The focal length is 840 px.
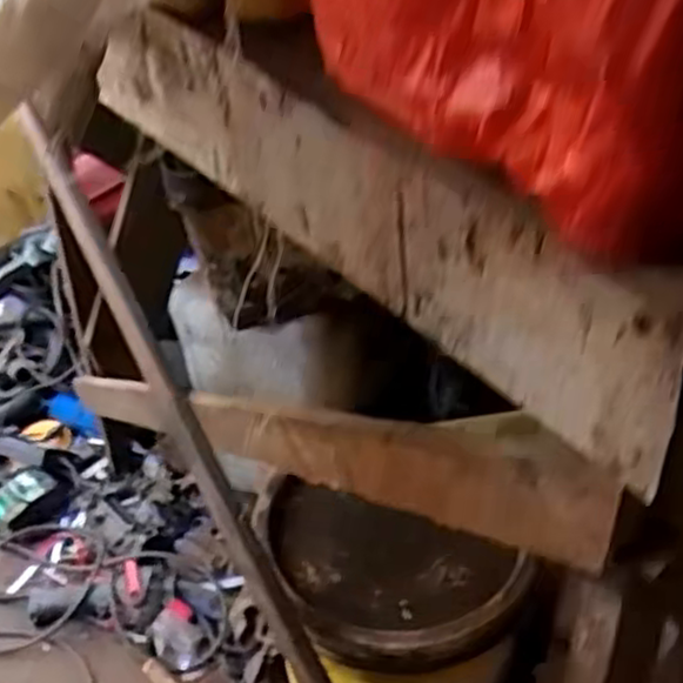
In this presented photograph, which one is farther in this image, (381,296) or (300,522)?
(300,522)

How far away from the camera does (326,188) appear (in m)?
0.424

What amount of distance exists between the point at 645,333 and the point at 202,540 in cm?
96.4

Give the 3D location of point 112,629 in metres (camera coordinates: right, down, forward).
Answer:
(-0.302, 0.379, 1.110)

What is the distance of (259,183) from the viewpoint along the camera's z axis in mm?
487

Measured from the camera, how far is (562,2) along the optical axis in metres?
0.190

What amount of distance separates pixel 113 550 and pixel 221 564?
180 mm

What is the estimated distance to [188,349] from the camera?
1145 millimetres

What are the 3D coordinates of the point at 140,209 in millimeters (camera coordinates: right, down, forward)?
(-310, -203, 1303)

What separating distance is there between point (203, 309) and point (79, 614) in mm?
452

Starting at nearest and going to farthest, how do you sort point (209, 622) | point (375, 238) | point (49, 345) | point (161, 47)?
1. point (375, 238)
2. point (161, 47)
3. point (209, 622)
4. point (49, 345)

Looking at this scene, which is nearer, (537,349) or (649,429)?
(649,429)

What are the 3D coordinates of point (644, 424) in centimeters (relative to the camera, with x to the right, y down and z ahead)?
(10.5, 2.9, 29.0)

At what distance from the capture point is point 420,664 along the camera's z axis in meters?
0.738

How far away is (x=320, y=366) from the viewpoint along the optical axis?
103.5cm

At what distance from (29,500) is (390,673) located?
2.403 feet

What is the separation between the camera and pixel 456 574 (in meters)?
0.786

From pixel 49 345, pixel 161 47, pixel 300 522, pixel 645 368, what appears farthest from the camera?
pixel 49 345

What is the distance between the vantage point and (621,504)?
320 millimetres

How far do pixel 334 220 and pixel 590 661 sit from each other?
24.7 cm

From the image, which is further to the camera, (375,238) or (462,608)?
(462,608)

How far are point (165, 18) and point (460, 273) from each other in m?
0.289

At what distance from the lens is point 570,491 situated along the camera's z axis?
344mm
